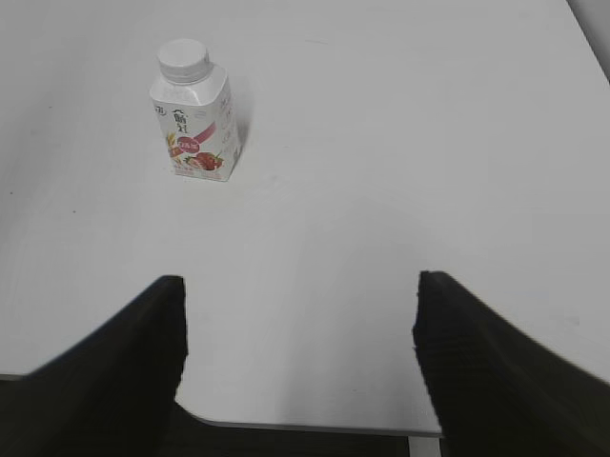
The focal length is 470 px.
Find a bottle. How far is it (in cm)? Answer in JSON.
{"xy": [193, 125], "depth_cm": 38.5}
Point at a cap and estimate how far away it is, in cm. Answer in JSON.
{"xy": [183, 59], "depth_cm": 36.0}
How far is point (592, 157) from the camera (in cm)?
45.3
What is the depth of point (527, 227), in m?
0.411
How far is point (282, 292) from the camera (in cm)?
38.3
